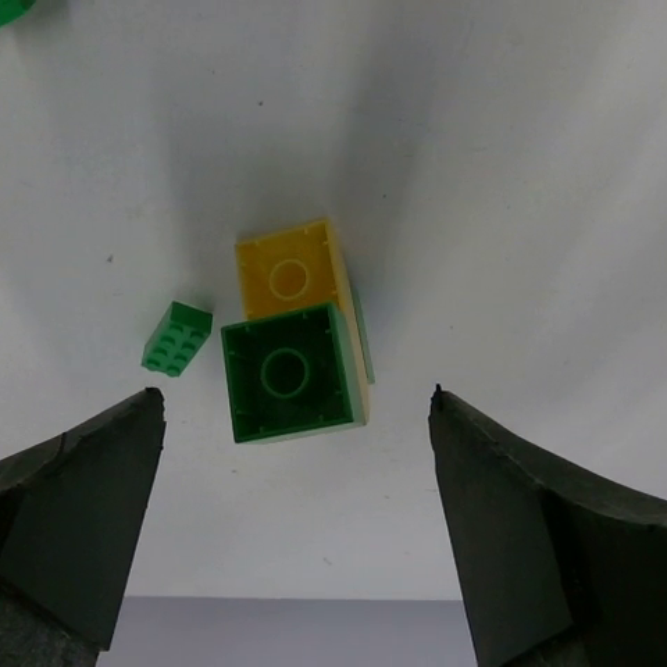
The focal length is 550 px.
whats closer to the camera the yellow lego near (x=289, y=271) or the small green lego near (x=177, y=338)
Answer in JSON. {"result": "yellow lego"}
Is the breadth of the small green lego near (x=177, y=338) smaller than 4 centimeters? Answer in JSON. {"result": true}
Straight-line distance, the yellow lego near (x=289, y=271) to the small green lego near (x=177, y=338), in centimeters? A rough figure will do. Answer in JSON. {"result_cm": 6}
